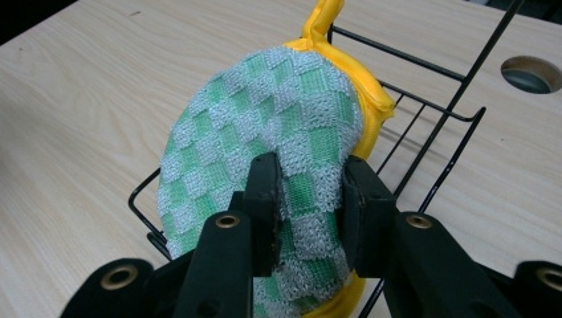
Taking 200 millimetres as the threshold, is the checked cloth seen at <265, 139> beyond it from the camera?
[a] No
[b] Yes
a
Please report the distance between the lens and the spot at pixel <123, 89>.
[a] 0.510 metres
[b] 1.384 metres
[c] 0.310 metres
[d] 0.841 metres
c
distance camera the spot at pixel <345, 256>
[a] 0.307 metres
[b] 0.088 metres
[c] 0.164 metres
b
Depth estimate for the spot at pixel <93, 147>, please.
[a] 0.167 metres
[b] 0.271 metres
b
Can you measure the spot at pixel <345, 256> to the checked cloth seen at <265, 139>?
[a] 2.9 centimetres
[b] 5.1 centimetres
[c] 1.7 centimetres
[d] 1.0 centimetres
b
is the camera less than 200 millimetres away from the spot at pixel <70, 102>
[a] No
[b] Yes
a
